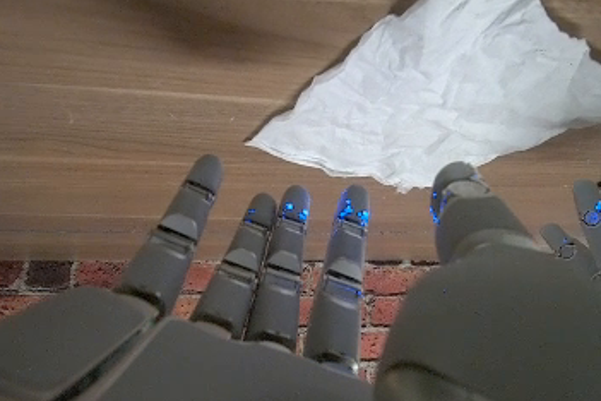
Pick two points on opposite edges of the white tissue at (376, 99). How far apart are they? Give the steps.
Actual size ≈ 19.9 cm
Endpoints: (251, 144), (564, 33)
Size in pixels = √((564 − 251)² + (144 − 33)²) = 332 px
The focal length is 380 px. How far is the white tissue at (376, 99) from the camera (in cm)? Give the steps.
Distance = focal length × actual size / size in pixels = 380 × 19.9 / 332 = 22.8 cm
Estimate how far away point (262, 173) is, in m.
0.361
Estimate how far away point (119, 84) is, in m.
0.223
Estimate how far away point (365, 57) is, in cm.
19.9
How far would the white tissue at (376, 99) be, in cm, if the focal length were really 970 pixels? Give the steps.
Distance = focal length × actual size / size in pixels = 970 × 19.9 / 332 = 58.1 cm
